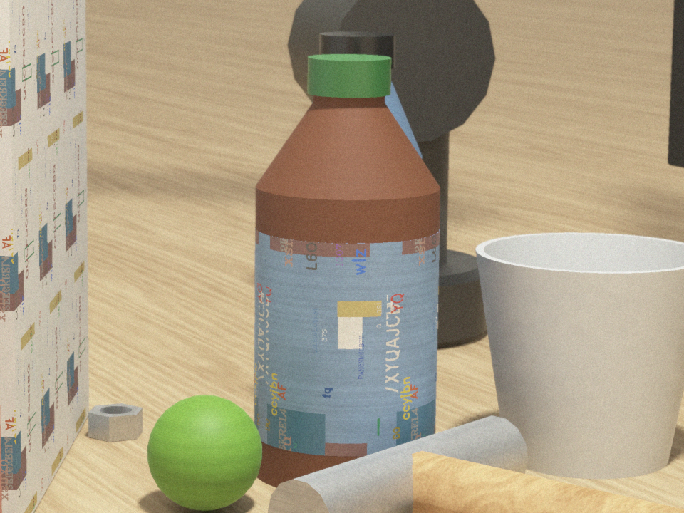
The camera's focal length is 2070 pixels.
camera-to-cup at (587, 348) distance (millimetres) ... 747
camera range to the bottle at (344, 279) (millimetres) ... 723
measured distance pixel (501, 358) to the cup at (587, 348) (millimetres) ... 38
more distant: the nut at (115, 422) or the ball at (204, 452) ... nut
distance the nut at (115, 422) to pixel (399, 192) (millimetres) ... 161
